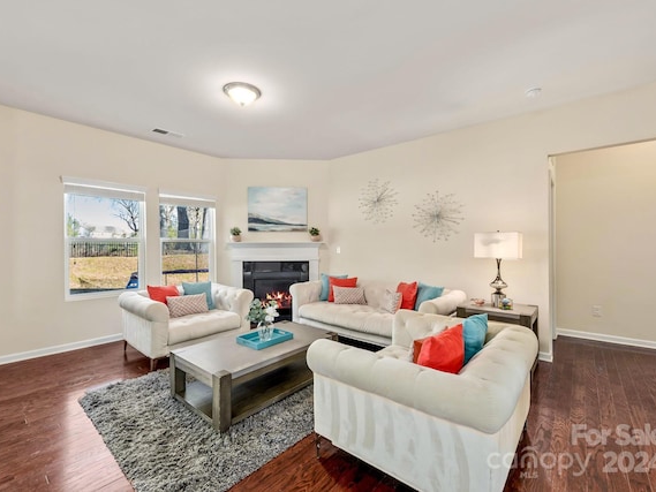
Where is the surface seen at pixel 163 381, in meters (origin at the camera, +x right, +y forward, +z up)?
(-1.52, 2.79, -1.26)

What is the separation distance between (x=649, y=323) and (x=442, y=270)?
250cm

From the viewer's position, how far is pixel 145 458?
183 cm

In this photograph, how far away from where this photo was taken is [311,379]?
276 cm

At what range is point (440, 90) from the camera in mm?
2972

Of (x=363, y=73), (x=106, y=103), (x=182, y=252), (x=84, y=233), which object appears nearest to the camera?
(x=363, y=73)

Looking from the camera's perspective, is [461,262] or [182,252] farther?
[182,252]

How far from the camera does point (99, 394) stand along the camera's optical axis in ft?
8.33

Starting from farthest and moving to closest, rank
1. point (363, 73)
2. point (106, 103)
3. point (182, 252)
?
point (182, 252) > point (106, 103) > point (363, 73)

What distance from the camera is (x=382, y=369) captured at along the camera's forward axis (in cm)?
151

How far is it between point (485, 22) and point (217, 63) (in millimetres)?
2007

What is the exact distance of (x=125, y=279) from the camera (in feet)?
13.7

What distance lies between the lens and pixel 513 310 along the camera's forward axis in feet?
10.6

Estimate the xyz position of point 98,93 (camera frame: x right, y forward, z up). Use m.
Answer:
(-2.25, 2.95, 1.49)

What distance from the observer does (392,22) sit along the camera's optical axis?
2.06m

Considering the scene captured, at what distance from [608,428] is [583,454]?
0.48m

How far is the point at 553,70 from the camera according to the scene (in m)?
2.64

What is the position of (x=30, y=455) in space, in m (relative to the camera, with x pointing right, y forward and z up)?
(-1.85, 1.86, -1.30)

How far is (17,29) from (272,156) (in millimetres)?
3293

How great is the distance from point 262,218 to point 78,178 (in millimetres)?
2509

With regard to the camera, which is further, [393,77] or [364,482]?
[393,77]

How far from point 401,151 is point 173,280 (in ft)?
13.1

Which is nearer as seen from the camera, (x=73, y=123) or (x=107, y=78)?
(x=107, y=78)
